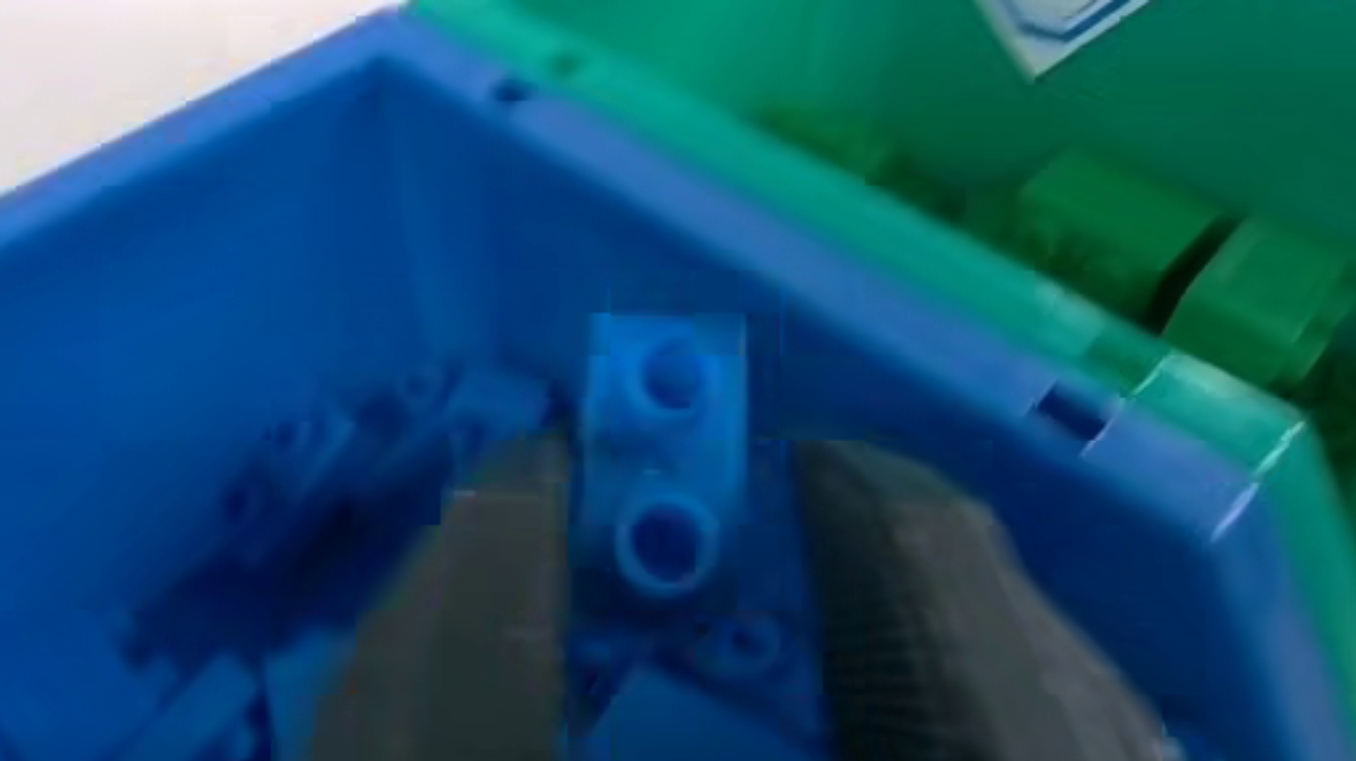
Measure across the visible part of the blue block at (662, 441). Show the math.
Actual size ≈ 2.7 cm
Opposite edges: (659, 601), (666, 320)
Size in the image = √((666 - 659)² + (601 - 320)²) = 281 px
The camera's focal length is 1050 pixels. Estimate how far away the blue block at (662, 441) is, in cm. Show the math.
Distance = focal length · actual size / size in the image = 1050 · 2.7 / 281 = 10.1 cm
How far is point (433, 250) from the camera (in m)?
0.18
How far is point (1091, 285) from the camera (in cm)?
20.8
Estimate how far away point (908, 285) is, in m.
0.13
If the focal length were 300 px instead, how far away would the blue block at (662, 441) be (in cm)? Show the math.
Distance = focal length · actual size / size in the image = 300 · 2.7 / 281 = 2.9 cm
